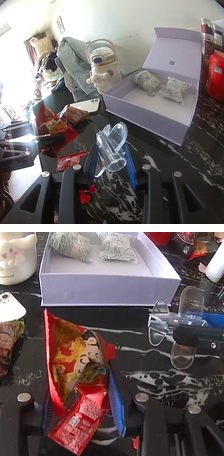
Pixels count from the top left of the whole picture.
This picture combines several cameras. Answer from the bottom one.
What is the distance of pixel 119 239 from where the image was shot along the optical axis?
0.330 metres

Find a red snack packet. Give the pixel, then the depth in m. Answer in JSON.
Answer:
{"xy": [79, 359], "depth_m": 0.094}

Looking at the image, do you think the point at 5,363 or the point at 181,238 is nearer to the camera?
the point at 5,363

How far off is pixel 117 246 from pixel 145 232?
188 mm

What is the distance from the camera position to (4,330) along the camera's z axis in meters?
0.183

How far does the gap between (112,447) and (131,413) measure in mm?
119

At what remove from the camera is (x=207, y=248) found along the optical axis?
0.425 metres

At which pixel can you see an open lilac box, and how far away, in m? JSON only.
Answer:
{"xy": [106, 282], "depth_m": 0.241}

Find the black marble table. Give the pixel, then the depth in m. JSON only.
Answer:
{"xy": [160, 385], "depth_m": 0.219}

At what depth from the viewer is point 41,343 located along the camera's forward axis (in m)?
0.221

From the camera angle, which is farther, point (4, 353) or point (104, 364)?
point (4, 353)

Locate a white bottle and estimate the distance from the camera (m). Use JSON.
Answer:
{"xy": [8, 247], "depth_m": 0.189}

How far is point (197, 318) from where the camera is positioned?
0.510 ft

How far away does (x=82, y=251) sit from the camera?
0.316 m

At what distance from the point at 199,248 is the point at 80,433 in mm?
549

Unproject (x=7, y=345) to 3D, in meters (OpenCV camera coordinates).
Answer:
(-0.123, 0.006, 0.185)

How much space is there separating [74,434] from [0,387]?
101mm

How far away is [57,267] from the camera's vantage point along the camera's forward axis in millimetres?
314

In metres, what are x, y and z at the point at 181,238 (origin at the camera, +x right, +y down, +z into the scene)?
(0.221, -0.296, 0.429)

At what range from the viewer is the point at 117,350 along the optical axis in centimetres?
23.7

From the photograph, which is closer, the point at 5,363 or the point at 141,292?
the point at 5,363
